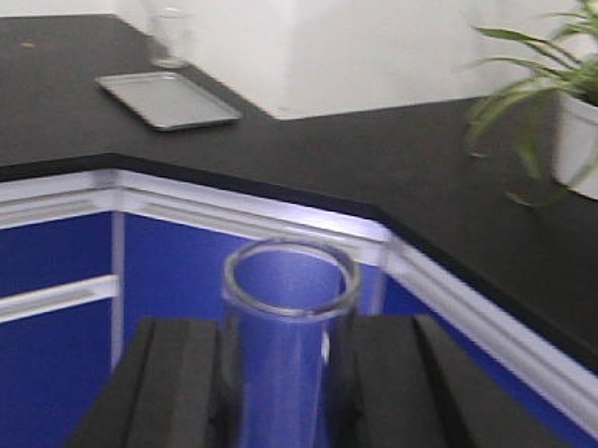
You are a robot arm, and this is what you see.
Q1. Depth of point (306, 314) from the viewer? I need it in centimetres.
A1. Looks like 10.5 cm.

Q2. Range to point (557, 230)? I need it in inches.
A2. It's roughly 37.7 in from the lens.

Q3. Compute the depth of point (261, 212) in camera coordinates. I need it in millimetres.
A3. About 1021 mm.

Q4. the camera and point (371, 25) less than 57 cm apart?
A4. nope

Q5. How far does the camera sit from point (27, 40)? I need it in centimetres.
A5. 143.0 cm from the camera.

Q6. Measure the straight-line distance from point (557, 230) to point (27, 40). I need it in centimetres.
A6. 102.9 cm

